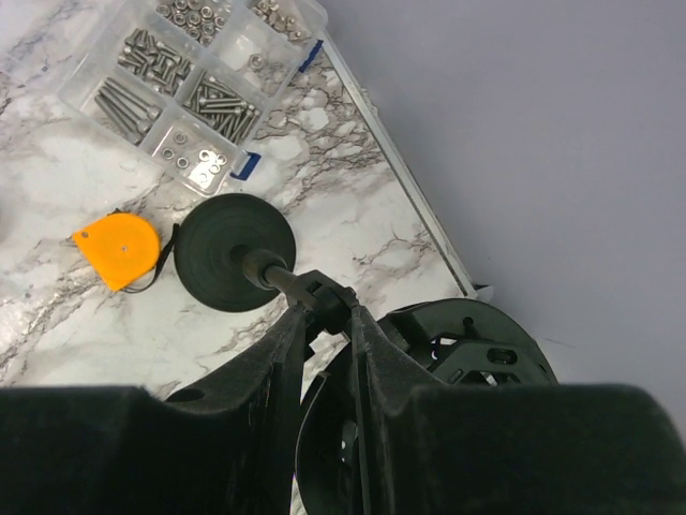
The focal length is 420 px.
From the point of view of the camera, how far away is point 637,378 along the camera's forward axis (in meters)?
0.413

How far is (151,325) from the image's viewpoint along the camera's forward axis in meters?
0.374

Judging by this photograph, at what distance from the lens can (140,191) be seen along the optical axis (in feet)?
1.197

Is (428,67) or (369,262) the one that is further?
(369,262)

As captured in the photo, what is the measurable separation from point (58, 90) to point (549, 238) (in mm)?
442

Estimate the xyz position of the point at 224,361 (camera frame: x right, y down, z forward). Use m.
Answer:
(-0.115, 0.096, 0.399)

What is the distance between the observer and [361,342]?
10.7 centimetres

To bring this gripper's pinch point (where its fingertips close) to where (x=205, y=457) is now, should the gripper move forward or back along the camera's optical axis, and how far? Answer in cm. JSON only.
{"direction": "back", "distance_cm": 9.8}

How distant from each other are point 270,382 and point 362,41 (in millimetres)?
415

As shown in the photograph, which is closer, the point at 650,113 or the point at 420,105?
the point at 650,113

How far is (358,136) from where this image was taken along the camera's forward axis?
0.434m

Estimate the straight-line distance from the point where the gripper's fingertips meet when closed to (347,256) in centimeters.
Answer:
28.9

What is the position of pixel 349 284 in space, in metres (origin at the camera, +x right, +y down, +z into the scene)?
(0.004, 0.026, 0.440)

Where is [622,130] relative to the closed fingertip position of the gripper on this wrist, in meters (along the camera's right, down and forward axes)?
(0.187, -0.104, 0.123)

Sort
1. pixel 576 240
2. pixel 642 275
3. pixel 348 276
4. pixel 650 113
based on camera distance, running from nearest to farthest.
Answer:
pixel 650 113 → pixel 642 275 → pixel 576 240 → pixel 348 276

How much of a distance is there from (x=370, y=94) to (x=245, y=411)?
0.444m

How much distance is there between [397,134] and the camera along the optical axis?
1.533 feet

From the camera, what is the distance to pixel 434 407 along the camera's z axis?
3.5 cm

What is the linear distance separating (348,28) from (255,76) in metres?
0.110

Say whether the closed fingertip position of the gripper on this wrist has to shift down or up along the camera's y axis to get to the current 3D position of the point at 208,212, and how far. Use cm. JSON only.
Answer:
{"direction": "up", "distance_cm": 6.1}

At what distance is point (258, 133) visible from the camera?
39.8 centimetres

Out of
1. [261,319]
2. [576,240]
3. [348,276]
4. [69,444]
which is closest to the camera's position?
[69,444]

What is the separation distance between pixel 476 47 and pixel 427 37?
0.051 meters

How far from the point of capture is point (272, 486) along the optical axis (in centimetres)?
8.2

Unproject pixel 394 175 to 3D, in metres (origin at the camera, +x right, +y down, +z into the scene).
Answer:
(0.053, -0.091, 0.456)

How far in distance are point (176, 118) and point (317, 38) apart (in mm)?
150
